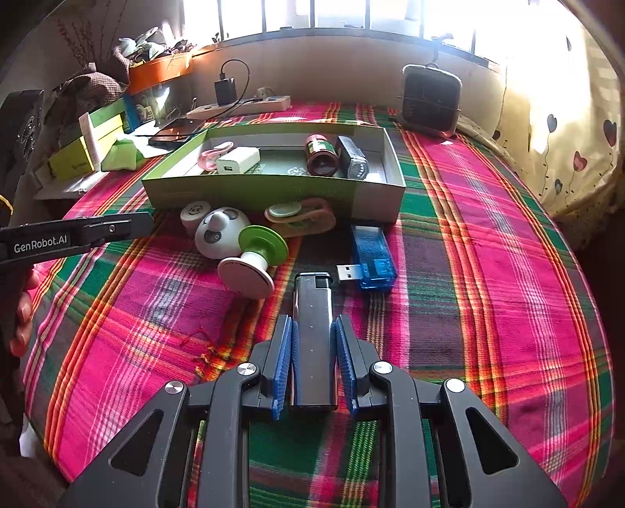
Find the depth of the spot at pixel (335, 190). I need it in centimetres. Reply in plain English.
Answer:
Estimated at 17.0 centimeters.
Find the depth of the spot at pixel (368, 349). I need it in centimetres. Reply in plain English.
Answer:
Estimated at 8.9 centimeters.
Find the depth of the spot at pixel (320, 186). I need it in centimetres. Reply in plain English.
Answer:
Estimated at 16.9 centimeters.
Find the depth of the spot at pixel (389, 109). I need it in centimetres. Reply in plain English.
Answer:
Estimated at 48.4 centimeters.
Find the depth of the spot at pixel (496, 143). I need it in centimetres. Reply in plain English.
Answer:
Estimated at 37.5 centimeters.
